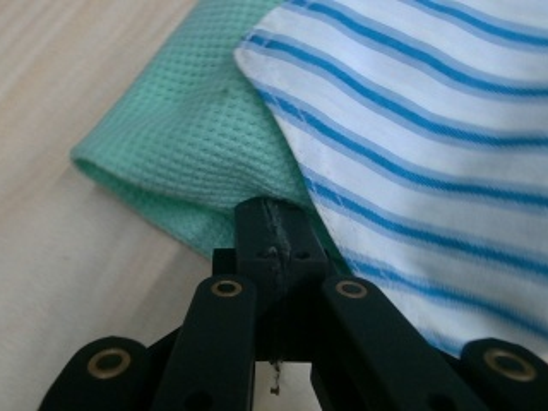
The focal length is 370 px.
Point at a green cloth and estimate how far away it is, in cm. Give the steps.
Location: (185, 149)
Opposite edges: (72, 156), (271, 116)
Apparent size = √((271 - 72)² + (156 - 116)²) = 203 px
True size ≈ 6.4 cm
Depth = focal length × true size / apparent size = 370 × 6.4 / 203 = 11.7 cm
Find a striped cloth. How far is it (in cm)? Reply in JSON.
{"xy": [428, 95], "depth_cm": 12.7}
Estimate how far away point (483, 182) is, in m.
0.120
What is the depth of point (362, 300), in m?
0.067
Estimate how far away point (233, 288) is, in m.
0.072
